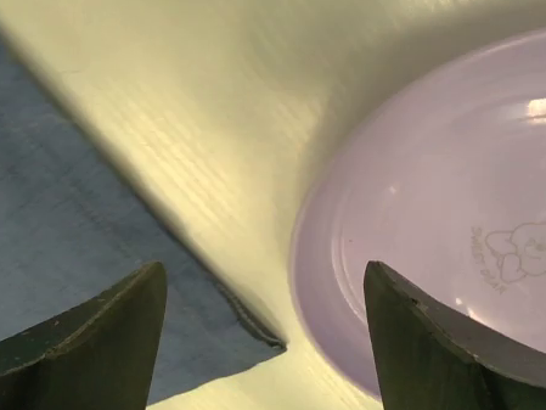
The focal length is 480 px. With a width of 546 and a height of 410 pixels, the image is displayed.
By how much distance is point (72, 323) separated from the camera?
0.308 feet

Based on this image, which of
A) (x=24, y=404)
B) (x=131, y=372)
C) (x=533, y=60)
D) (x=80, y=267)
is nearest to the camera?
(x=24, y=404)

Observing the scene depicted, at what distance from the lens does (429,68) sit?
0.527 feet

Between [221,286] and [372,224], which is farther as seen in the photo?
[221,286]

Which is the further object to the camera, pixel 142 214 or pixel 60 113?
pixel 142 214

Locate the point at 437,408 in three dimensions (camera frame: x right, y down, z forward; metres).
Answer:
(0.030, 0.037, 0.085)

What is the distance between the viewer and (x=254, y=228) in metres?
0.212

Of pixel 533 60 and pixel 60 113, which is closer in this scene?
pixel 533 60

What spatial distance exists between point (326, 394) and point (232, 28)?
8.49 inches

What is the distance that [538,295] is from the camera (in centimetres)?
20.5

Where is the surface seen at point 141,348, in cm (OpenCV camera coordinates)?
(-3.3, 3.6, 12.1)

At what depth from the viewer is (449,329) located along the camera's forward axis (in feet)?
0.301

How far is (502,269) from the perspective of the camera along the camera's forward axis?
0.200 metres

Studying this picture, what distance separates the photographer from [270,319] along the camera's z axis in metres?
0.248

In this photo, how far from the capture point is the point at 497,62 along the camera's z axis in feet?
0.451

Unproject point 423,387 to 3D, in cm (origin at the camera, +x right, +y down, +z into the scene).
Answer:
(3.0, 3.6, 9.3)

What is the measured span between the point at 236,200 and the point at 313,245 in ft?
0.128

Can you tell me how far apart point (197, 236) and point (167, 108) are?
6.4 centimetres

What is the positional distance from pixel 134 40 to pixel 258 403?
22.6cm

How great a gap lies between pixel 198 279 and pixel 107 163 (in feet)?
0.227

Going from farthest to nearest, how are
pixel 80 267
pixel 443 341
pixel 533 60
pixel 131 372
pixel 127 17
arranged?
pixel 80 267 > pixel 127 17 > pixel 533 60 > pixel 131 372 > pixel 443 341

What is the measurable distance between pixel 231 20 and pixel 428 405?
0.130 m

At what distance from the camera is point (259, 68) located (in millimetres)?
168
